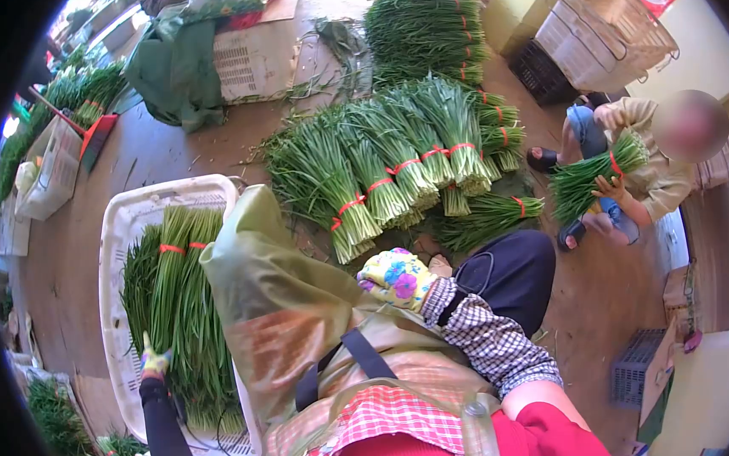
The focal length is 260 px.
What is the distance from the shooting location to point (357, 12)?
121.8 centimetres

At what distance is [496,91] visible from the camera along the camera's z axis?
47.97 inches

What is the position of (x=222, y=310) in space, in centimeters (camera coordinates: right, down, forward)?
(-21.4, 11.9, 33.3)

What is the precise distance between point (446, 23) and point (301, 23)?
856mm

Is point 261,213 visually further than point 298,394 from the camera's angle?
Yes

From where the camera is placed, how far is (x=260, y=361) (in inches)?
12.81

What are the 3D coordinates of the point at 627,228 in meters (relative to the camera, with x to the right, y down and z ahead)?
(1.083, -0.016, 0.661)

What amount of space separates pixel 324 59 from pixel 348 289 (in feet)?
3.599

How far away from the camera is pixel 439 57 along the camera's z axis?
3.201ft

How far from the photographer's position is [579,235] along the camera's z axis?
3.206 feet

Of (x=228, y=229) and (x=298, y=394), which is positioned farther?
(x=228, y=229)

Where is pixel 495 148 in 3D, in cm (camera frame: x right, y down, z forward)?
(54.4, -34.1, 96.2)

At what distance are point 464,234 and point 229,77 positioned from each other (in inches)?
43.34

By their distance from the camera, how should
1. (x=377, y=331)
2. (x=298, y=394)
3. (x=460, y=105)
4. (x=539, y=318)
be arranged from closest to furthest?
(x=298, y=394), (x=377, y=331), (x=539, y=318), (x=460, y=105)

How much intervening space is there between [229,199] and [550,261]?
64.6cm

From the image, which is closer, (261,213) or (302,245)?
(261,213)

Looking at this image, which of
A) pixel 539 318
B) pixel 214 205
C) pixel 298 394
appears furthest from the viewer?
pixel 214 205

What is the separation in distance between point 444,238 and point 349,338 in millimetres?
617

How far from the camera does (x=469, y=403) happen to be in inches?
7.61

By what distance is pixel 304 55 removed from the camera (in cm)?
111.3

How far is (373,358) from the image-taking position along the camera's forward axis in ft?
1.027

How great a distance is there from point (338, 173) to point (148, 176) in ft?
3.114

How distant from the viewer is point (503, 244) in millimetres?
457
